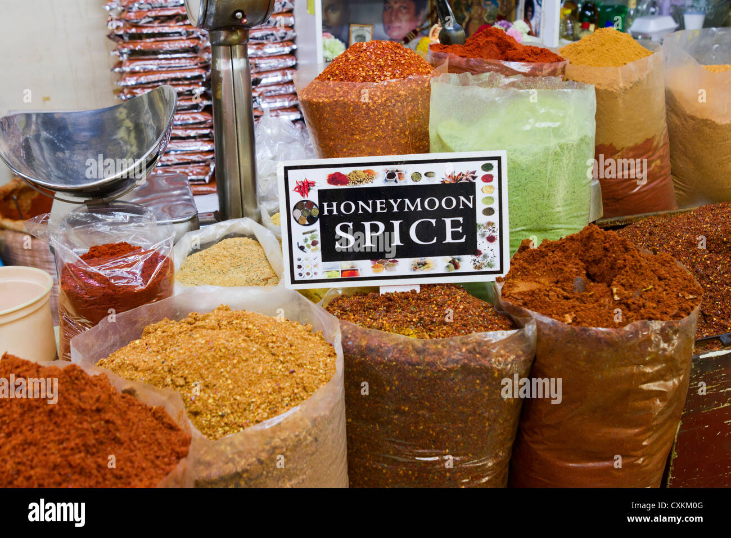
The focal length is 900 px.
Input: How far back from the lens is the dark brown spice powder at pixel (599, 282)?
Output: Its depth is about 1182 millimetres.
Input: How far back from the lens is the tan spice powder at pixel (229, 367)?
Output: Its depth is about 1016 millimetres.
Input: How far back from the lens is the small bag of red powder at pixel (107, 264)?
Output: Its depth is about 1195 millimetres.
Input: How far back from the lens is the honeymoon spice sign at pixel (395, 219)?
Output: Its depth is about 1221 millimetres.
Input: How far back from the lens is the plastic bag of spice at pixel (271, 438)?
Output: Its depth is about 939 millimetres.
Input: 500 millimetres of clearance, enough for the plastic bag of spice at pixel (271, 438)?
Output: yes
